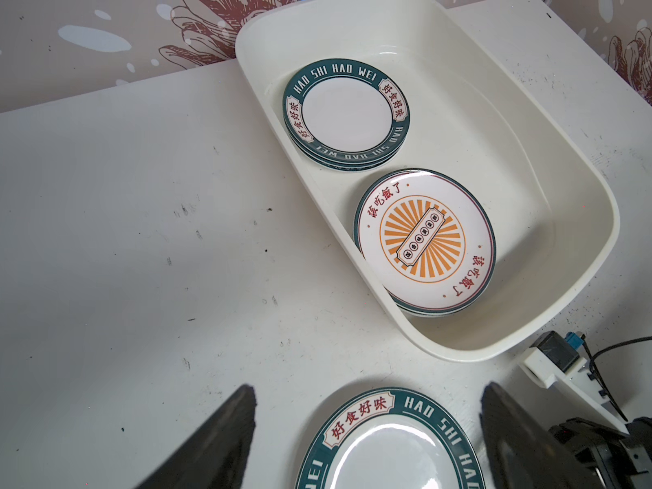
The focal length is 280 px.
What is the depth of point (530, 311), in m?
0.277
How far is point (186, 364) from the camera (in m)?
0.275
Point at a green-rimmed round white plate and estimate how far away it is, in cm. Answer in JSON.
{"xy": [389, 442], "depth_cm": 27.4}
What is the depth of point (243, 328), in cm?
29.5
